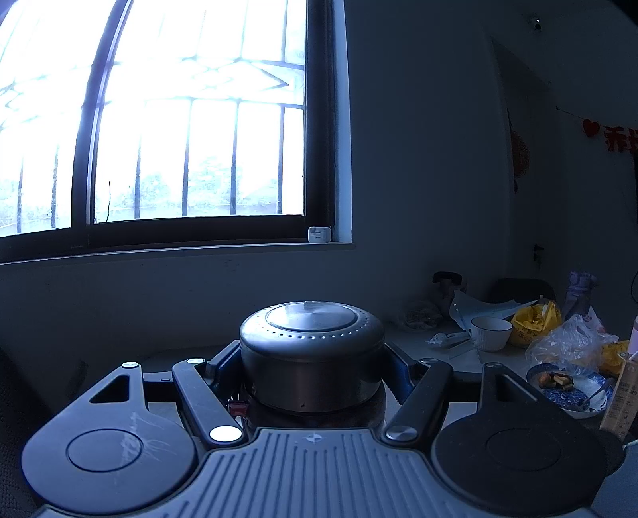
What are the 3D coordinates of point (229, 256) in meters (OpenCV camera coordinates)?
(-0.223, -0.059, 0.701)

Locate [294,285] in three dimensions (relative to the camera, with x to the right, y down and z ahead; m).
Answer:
(-0.068, 0.014, 0.782)

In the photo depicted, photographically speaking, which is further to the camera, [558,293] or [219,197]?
[558,293]

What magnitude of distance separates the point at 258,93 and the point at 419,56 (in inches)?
24.29

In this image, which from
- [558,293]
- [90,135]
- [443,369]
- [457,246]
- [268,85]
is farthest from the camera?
[558,293]

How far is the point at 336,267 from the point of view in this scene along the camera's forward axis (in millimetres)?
828

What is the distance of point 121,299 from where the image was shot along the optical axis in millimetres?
603

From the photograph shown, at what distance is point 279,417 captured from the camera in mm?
102

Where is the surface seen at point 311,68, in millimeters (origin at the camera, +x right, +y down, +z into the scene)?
(-30, -703, 803)

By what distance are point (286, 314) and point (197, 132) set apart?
83.6 centimetres

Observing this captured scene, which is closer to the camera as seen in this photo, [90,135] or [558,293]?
[90,135]

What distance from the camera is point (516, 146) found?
114.1 cm

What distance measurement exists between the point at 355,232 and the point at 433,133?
0.481 m

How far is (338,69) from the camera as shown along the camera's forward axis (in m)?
0.792

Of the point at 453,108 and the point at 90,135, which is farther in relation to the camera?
the point at 453,108

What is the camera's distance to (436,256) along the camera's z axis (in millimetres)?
968

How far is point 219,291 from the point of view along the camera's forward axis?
0.703 meters

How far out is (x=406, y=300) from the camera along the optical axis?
0.942 meters

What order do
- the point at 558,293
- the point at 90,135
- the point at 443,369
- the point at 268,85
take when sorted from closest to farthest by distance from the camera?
the point at 443,369, the point at 90,135, the point at 268,85, the point at 558,293

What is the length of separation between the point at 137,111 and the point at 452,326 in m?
1.174

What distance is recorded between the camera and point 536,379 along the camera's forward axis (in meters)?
0.457

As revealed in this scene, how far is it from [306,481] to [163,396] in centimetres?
6.7

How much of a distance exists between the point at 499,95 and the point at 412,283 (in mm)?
1046
